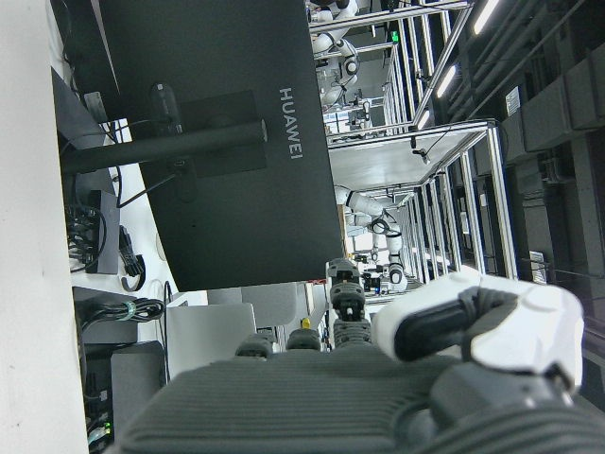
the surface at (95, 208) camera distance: 69.3 cm
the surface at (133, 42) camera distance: 68.8 cm
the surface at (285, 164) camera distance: 68.0 cm
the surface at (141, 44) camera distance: 68.7 cm
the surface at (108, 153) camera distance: 62.2 cm
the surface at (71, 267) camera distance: 64.5 cm
